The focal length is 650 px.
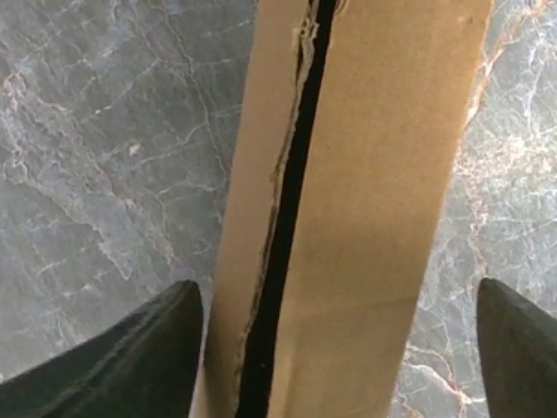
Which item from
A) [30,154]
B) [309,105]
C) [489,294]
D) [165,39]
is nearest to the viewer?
[309,105]

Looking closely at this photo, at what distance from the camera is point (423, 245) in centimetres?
12.8

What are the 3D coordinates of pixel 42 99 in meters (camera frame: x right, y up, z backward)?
(-0.094, 0.044, -0.270)

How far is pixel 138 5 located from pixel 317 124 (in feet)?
0.550

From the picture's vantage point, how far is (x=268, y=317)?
4.91 inches

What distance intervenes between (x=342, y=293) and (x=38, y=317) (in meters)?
0.218

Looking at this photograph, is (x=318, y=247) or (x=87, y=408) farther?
(x=318, y=247)

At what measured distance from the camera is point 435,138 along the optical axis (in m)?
0.119

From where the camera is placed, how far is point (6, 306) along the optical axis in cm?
30.6

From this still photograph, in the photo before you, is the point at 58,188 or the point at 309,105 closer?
the point at 309,105

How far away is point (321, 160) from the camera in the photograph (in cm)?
11.2

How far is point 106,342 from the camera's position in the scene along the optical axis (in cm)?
10.6

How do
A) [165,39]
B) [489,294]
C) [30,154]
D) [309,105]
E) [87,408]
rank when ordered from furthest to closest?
[30,154]
[165,39]
[489,294]
[309,105]
[87,408]

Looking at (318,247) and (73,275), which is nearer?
(318,247)

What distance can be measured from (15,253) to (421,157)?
0.228 meters

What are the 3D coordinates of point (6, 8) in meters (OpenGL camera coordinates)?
(-0.104, 0.077, -0.259)

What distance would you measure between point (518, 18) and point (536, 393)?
0.594 ft

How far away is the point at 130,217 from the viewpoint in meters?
0.284

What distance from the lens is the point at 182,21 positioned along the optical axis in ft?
0.830

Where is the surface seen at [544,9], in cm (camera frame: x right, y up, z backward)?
(10.1, 7.6, -23.6)

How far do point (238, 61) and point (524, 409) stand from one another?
0.610 ft

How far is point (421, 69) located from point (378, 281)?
0.043m

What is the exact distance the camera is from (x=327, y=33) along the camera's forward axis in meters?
0.105
